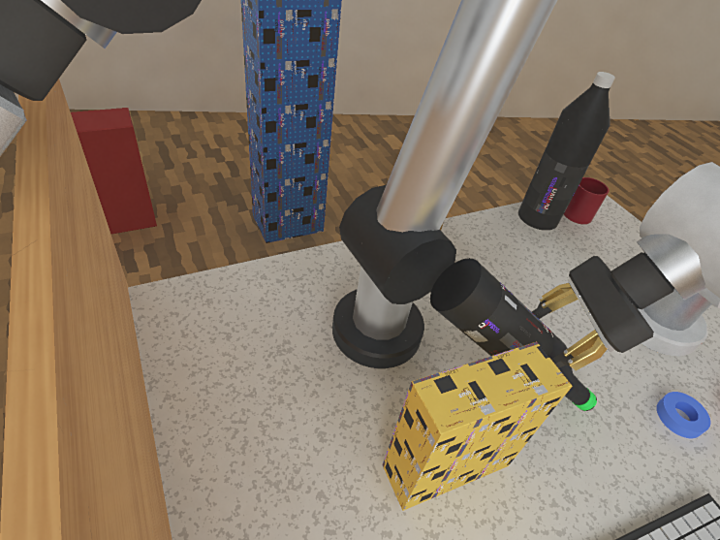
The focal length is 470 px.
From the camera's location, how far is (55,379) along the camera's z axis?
8.84 inches

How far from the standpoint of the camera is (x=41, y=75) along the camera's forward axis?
312mm

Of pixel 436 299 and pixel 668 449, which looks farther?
pixel 668 449

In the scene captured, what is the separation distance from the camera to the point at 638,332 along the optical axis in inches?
20.15

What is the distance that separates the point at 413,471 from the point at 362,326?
0.782 ft

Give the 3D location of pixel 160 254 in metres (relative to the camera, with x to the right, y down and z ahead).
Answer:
(-0.837, -0.064, 1.989)

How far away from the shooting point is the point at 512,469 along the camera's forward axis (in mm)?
621

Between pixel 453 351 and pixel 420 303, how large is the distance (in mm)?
105

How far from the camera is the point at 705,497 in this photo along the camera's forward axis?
1.998 ft

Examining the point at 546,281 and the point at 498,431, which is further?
the point at 546,281

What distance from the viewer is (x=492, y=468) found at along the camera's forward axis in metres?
0.60

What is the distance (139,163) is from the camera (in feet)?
6.16

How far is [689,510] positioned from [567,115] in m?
0.64

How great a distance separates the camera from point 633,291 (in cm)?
53.6

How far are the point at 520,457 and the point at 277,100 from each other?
56.43 inches

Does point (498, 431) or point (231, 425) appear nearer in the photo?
point (498, 431)

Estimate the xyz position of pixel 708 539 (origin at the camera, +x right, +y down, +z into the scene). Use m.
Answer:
(0.421, 0.325, 0.569)

